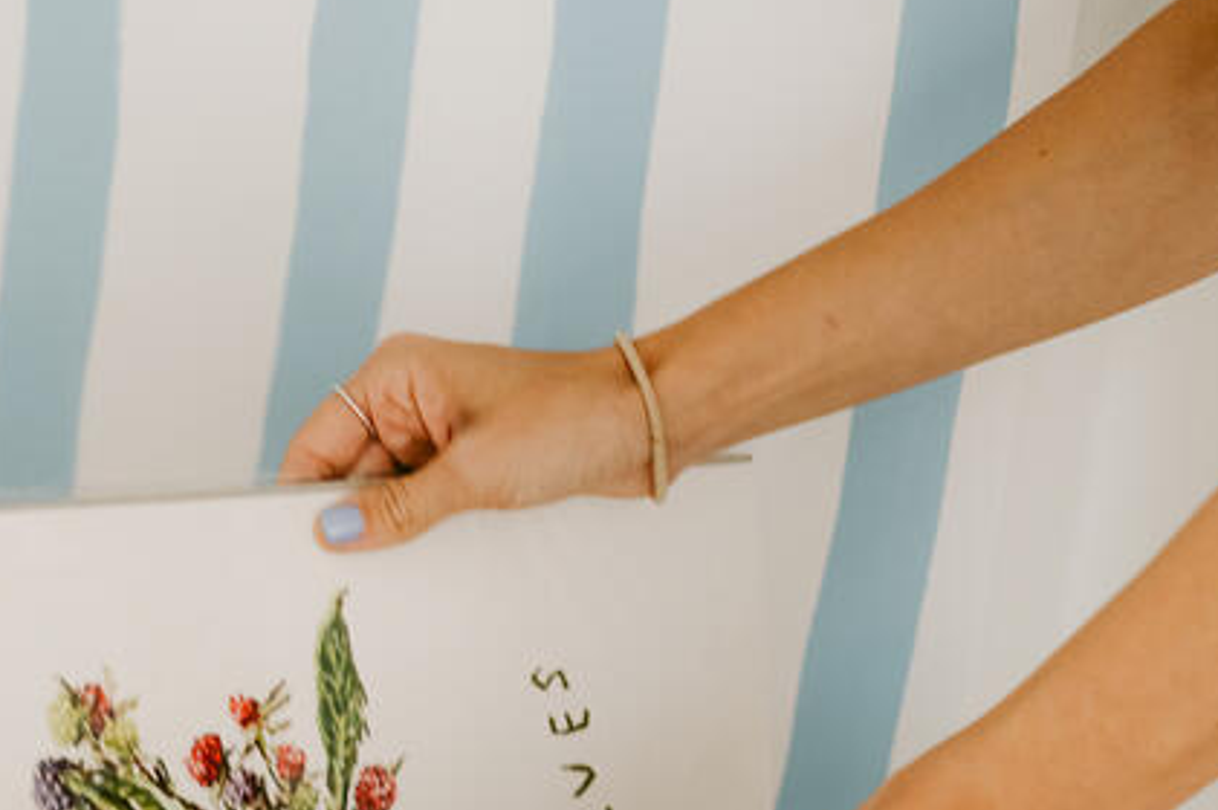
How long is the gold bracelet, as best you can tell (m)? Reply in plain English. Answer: 0.06 metres end to end.
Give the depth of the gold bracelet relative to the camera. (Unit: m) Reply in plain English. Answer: About 1.20 metres.
